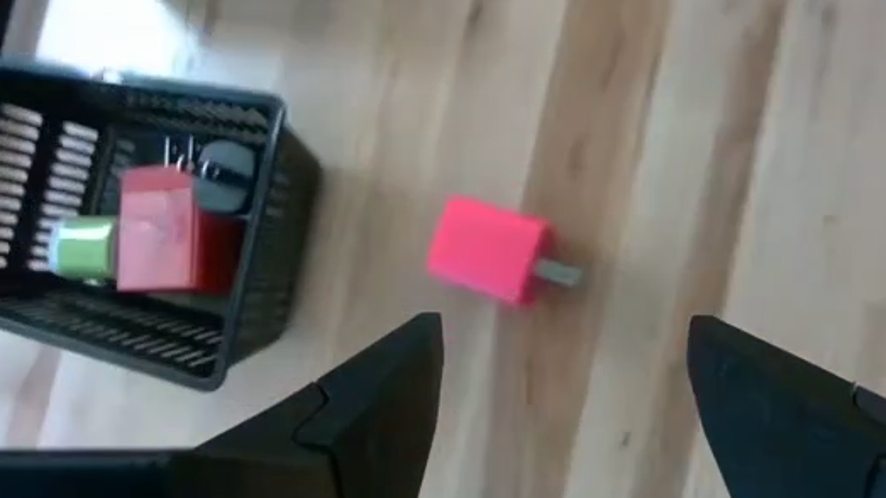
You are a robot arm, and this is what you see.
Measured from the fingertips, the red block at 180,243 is twenty centimetres away.
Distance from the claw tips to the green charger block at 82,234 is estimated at twenty-five centimetres.
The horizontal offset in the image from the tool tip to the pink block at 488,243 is two centimetres to the left.
